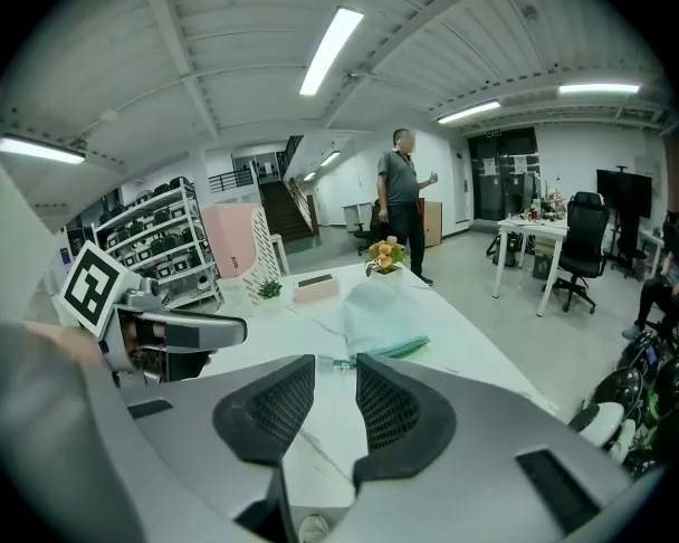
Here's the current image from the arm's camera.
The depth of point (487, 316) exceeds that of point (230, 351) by 0.87 m.
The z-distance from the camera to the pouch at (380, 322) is 0.32 m.
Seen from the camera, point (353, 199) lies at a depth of 4.59 m.
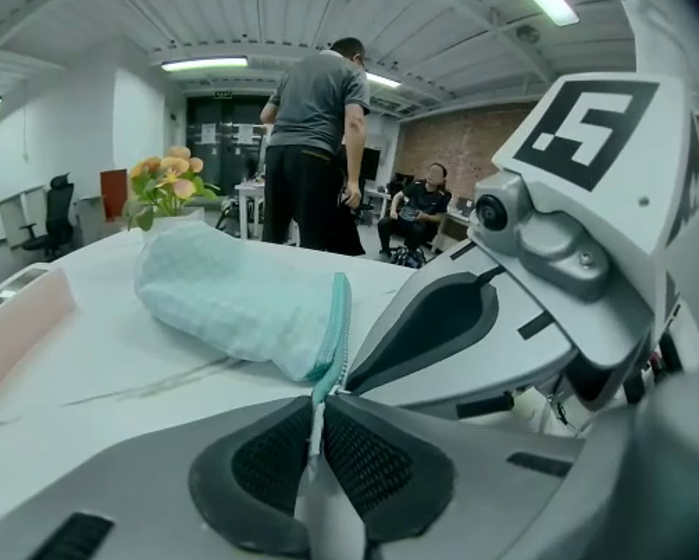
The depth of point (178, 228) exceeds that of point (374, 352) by 0.02 m.
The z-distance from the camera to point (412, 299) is 0.12 m.
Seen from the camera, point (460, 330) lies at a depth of 0.11 m.
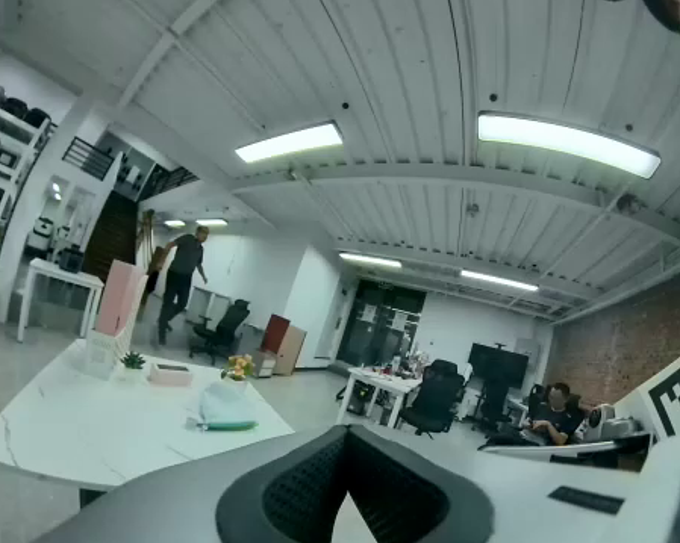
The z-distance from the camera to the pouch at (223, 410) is 0.50 m.
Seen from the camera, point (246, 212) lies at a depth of 4.64 m.
